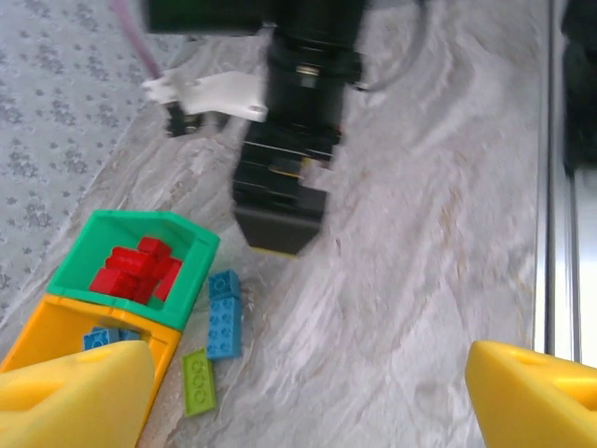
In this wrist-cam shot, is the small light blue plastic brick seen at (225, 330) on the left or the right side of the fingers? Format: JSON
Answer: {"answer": "left"}
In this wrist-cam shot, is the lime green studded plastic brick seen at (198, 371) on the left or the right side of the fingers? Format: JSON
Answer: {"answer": "left"}
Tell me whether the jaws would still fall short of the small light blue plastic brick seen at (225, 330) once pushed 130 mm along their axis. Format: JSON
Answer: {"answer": true}
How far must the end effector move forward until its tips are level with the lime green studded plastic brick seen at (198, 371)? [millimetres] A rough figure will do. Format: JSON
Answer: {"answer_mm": 215}
